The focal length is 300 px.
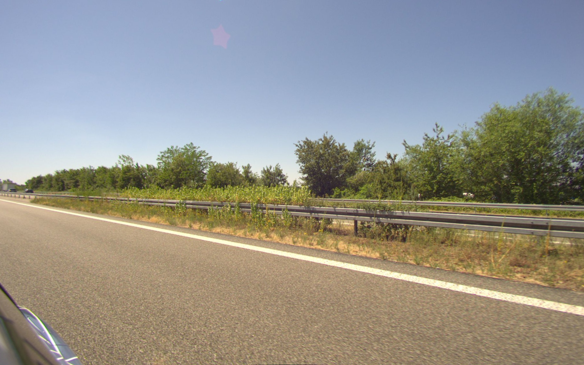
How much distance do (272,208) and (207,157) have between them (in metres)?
50.1

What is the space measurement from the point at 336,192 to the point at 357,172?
3.68 metres

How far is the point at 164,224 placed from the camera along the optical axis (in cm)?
1189

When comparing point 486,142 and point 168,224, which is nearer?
point 168,224

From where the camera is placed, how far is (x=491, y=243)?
6348 millimetres

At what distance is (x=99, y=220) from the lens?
535 inches

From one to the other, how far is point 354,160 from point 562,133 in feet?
67.9

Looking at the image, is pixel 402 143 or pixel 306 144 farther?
pixel 306 144

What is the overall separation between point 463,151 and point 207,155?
43660mm

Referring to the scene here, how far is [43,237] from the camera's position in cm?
909

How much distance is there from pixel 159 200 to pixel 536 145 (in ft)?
82.1

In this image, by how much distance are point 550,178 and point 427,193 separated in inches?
402

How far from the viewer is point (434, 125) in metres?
28.8

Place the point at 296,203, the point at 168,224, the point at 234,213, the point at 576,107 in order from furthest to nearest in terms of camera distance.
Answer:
the point at 576,107, the point at 168,224, the point at 234,213, the point at 296,203

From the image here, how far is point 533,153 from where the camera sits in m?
21.5

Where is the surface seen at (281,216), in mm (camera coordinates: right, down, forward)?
(-227, 1273, 11344)

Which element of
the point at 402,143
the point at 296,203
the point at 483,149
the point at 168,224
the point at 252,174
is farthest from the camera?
the point at 252,174

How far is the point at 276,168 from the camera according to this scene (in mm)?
44830

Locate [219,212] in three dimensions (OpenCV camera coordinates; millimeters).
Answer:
(-2645, 1174, 11805)

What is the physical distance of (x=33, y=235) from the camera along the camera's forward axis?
947cm

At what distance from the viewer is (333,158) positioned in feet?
113

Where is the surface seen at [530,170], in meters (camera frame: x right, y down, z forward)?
(18.41, -0.78, 23.02)

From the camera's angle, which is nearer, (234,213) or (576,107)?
(234,213)
